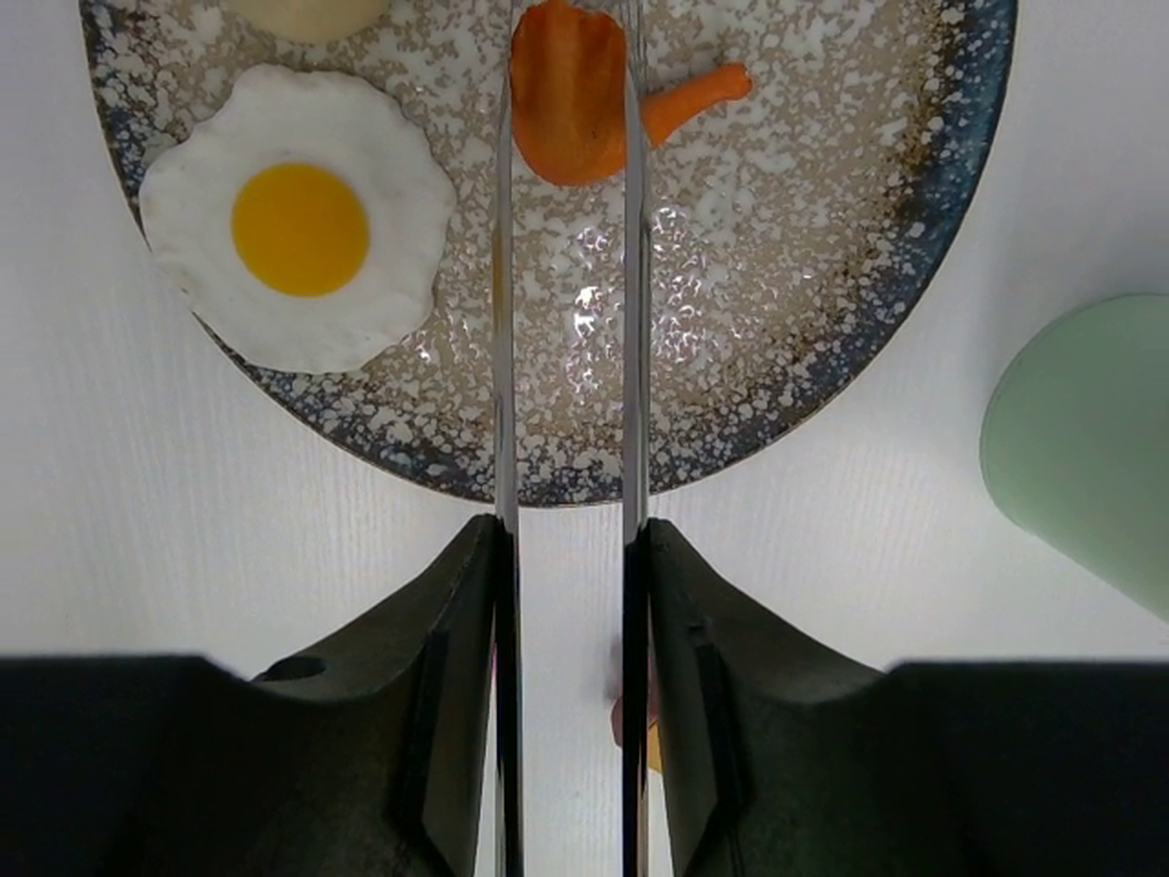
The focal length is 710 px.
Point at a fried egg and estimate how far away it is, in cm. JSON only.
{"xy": [298, 216], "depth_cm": 21.5}
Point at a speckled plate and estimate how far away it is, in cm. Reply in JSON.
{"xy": [806, 331], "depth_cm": 25.0}
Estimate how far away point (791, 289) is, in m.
0.247
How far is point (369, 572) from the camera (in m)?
0.280
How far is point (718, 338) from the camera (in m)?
0.251
